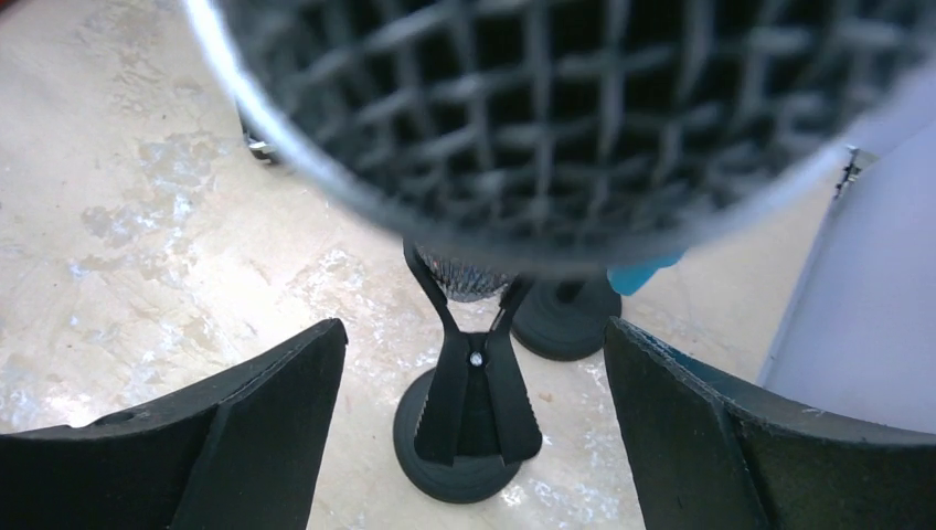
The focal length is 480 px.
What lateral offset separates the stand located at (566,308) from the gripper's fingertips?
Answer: 0.081 metres to the right
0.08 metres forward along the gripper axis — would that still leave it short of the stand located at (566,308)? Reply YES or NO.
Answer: YES
